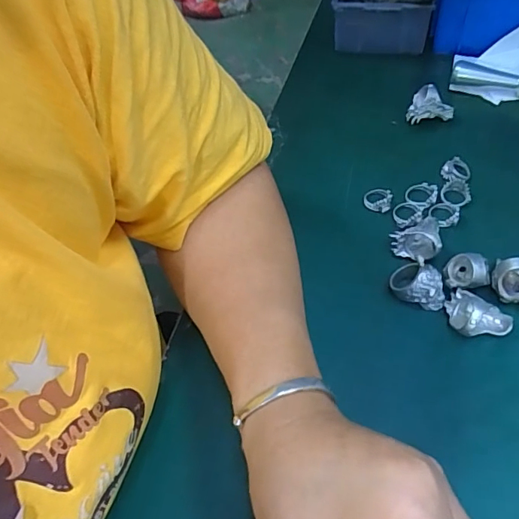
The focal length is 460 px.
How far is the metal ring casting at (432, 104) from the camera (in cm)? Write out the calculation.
Edge pixels: (406, 110), (454, 110)
Real size ≈ 4.1 cm
Size in pixels = 454 - 406 = 48 px
Depth = focal length · real size / size in pixels = 460 · 4.1 / 48 = 39.3 cm
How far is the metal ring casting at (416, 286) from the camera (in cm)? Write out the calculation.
Edge pixels: (388, 286), (443, 286)
Real size ≈ 3.6 cm
Size in pixels = 443 - 388 = 55 px
Depth = focal length · real size / size in pixels = 460 · 3.6 / 55 = 30.1 cm
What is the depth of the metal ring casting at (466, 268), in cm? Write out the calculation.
Edge pixels: (442, 270), (489, 270)
Real size ≈ 3.1 cm
Size in pixels = 489 - 442 = 47 px
Depth = focal length · real size / size in pixels = 460 · 3.1 / 47 = 30.3 cm
